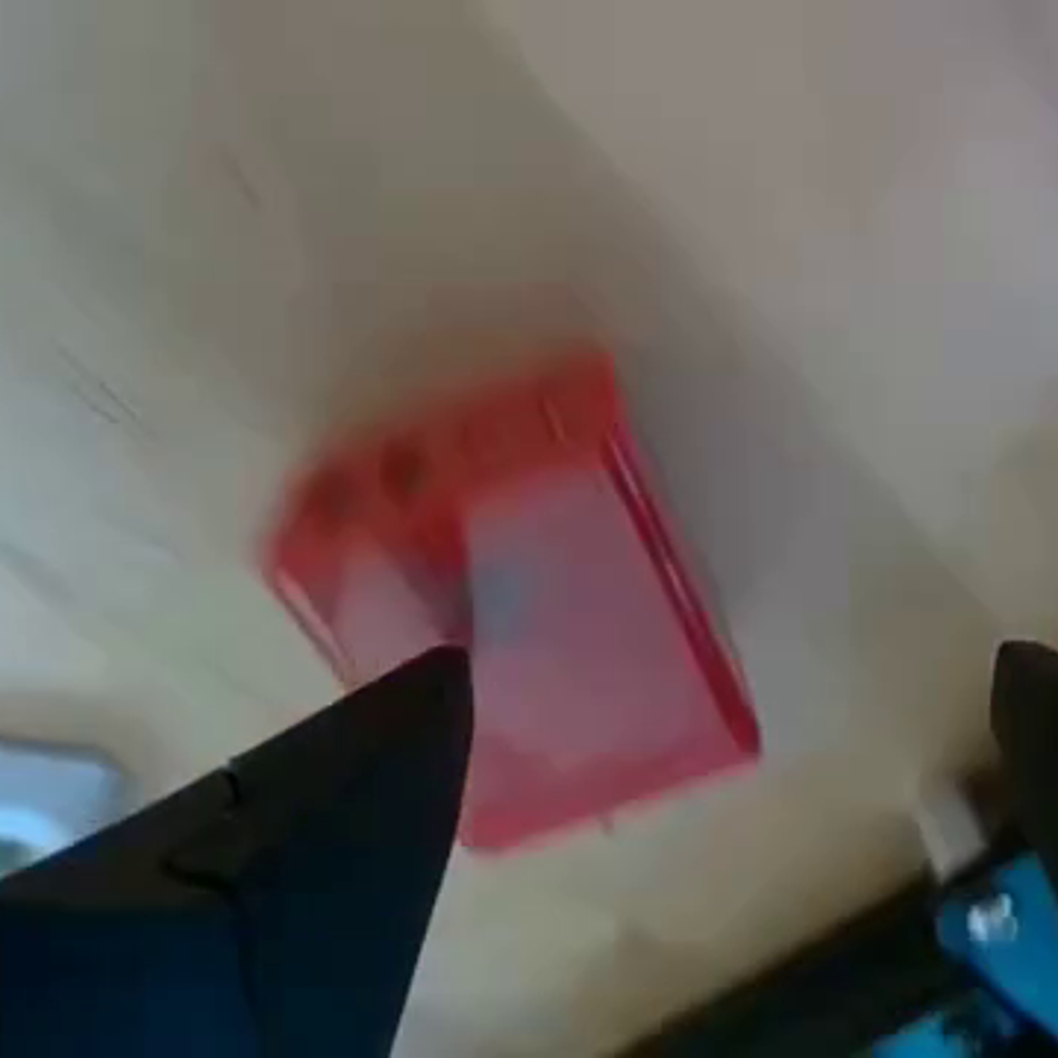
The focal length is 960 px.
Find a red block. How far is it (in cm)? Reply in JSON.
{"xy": [468, 533], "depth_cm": 11.1}
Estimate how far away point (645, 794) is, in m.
0.136
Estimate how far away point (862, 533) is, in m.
0.145
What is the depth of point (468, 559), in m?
0.112
